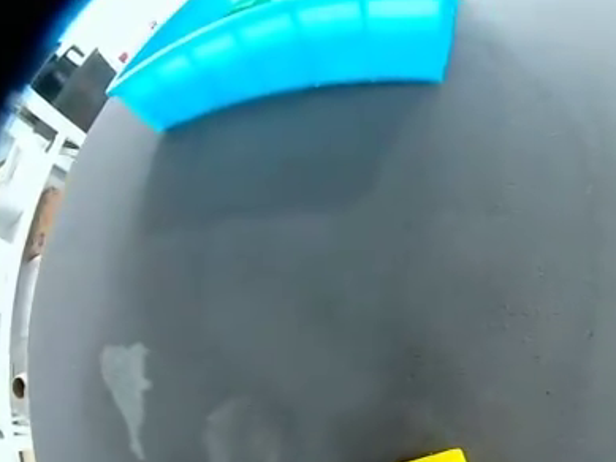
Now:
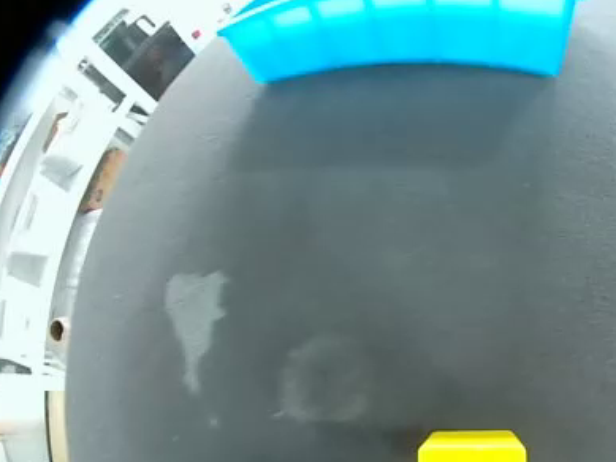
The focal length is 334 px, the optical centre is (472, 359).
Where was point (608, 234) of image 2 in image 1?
[504, 248]
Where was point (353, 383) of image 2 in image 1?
[270, 439]
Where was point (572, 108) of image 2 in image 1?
[464, 112]
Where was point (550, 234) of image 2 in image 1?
[439, 260]
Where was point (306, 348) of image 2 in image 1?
[224, 410]
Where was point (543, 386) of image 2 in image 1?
[449, 420]
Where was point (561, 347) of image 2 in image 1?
[461, 378]
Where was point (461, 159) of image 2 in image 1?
[344, 190]
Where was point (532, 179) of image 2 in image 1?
[419, 201]
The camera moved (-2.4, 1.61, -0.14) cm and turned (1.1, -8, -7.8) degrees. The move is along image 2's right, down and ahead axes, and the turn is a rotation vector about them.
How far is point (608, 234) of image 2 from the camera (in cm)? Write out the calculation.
In image 1: (504, 248)
Lens distortion: too large to triangulate
Depth ≈ 14.0 cm
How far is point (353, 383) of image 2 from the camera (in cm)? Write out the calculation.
In image 1: (270, 439)
Lens distortion: too large to triangulate
Depth ≈ 13.7 cm
